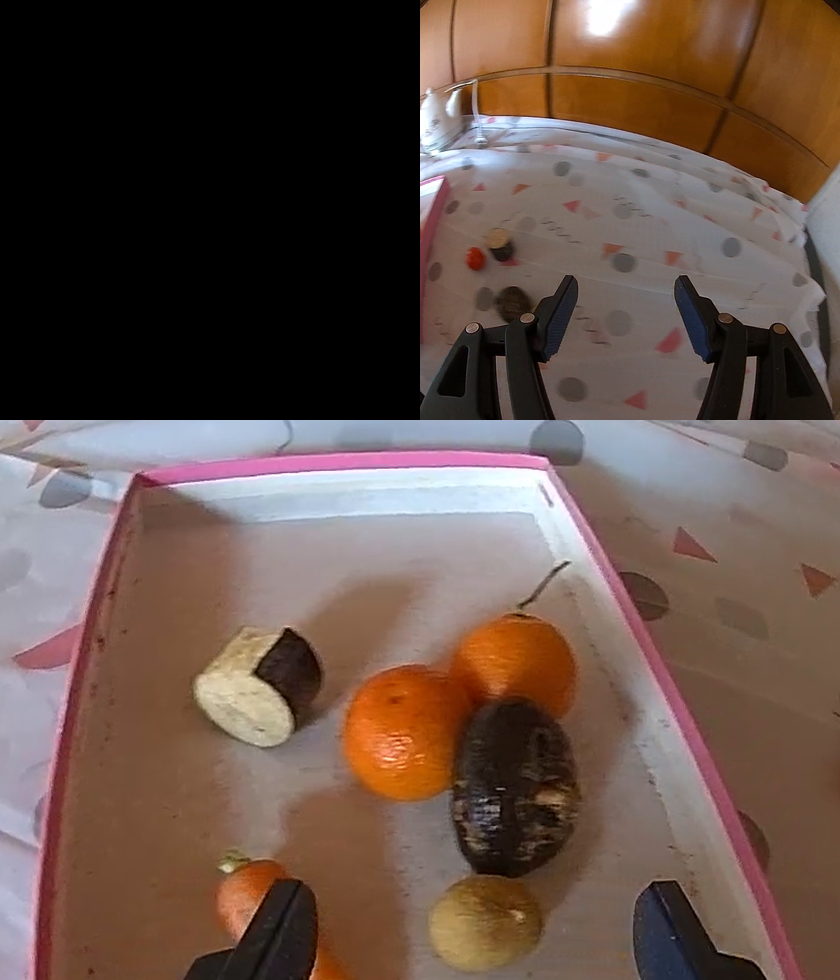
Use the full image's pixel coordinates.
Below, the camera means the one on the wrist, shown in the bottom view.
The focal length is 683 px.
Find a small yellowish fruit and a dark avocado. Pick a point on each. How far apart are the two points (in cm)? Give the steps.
Small yellowish fruit: pixel (485, 923), depth ≈ 15.9 cm
Dark avocado: pixel (515, 786), depth ≈ 17.1 cm
Gap across the image ≈ 3.3 cm
Depth gap = 17.1 − 15.9 = 1.2 cm
Distance = √(gap across the image² + depth gap²) = √(3.3² + 1.2²) = 3.5 cm
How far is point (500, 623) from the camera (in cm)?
21.0
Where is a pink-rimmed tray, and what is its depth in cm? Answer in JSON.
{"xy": [706, 767], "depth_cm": 19.4}
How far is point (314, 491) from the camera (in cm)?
27.7
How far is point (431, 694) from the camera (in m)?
0.186
